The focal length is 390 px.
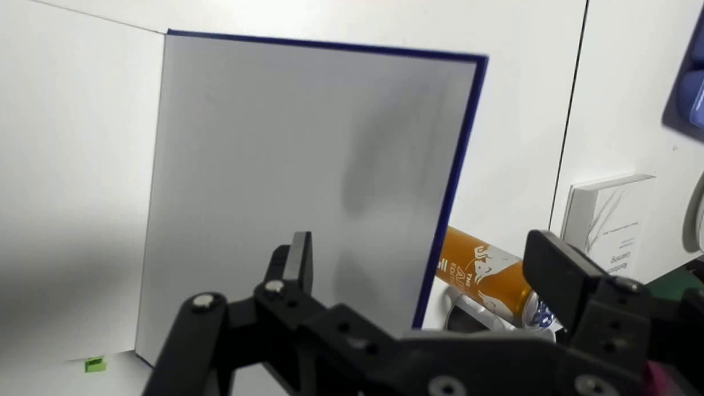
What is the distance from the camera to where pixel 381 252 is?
0.170 meters

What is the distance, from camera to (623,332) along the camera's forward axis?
8.9cm

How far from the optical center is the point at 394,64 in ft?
0.535

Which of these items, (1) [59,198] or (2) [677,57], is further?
(2) [677,57]

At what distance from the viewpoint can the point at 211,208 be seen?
0.242 m

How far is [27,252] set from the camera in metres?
0.259

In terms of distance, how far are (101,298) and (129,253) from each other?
40mm

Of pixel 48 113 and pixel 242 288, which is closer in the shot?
pixel 242 288

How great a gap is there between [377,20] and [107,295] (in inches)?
12.65

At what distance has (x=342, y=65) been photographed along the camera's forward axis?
0.589 ft

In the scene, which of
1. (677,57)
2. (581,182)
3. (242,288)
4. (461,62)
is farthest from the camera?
(677,57)

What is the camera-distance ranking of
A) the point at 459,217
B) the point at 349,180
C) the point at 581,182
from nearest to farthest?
the point at 349,180 → the point at 459,217 → the point at 581,182

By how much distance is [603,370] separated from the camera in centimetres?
7.4

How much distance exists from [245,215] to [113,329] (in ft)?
0.579

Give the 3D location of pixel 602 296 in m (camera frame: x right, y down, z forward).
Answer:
(0.069, 0.027, 0.109)

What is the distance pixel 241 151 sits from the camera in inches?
8.81

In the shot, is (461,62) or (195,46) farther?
(195,46)

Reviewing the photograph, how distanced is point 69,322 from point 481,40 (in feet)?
1.499

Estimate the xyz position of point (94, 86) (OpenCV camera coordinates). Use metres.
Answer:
(-0.171, -0.074, 0.255)

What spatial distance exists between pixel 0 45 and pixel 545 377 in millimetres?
314

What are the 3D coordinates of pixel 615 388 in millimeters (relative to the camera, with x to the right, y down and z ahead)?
(46, 34, 70)

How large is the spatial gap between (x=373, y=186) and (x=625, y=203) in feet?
2.008

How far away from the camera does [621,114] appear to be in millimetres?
605
